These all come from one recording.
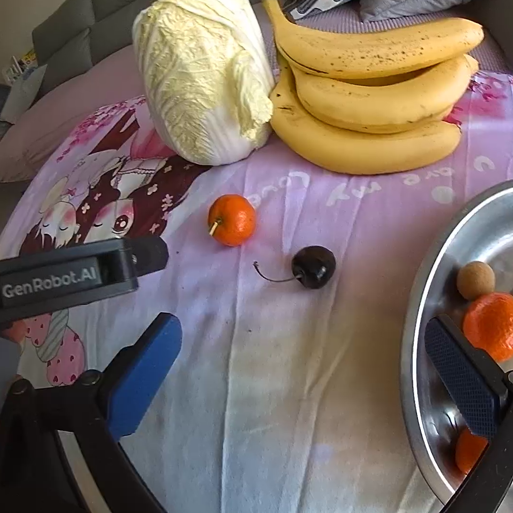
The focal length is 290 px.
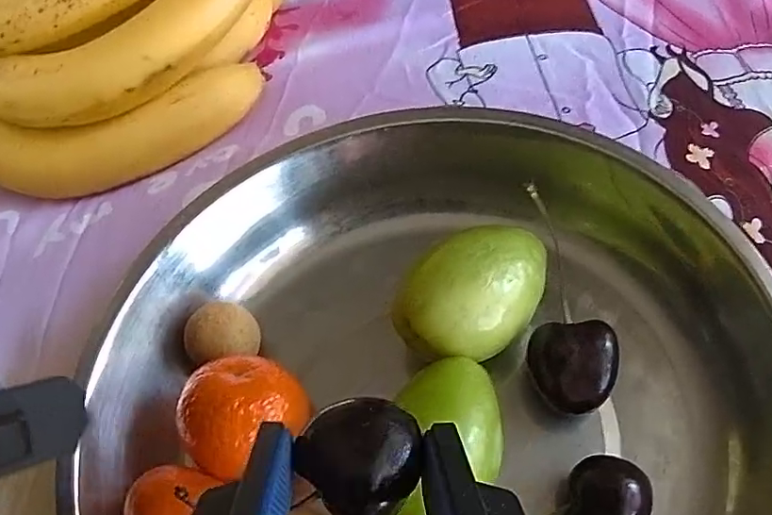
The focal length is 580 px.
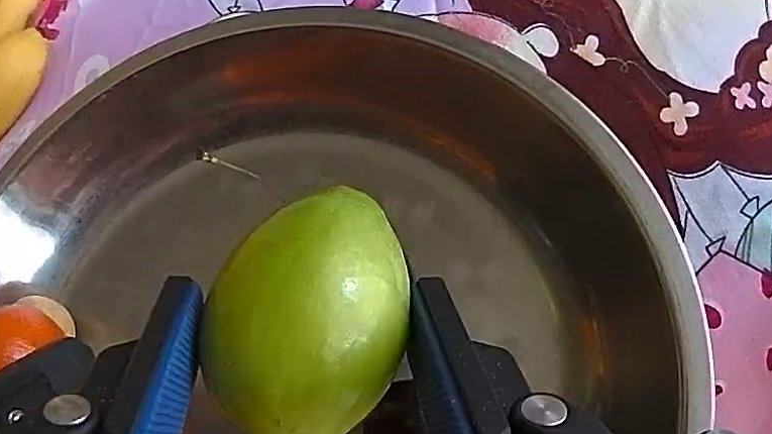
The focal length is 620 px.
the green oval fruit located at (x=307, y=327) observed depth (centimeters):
10.3
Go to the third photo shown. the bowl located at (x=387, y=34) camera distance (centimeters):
18.2
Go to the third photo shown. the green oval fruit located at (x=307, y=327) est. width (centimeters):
3.8
